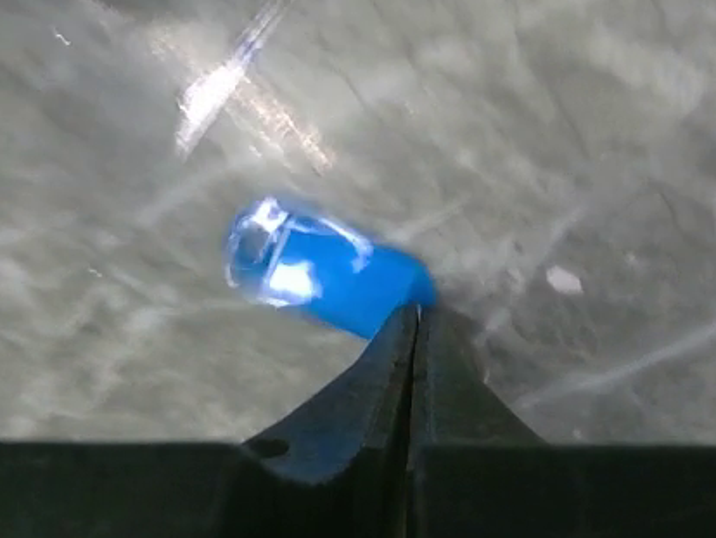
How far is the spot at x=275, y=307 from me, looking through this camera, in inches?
6.4 in.

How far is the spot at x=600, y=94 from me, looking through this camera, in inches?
5.3 in.

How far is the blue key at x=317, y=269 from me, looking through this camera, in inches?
6.1 in.

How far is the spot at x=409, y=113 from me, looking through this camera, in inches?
5.6 in.

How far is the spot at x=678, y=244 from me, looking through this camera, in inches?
5.5 in.

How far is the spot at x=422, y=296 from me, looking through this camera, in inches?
6.0 in.

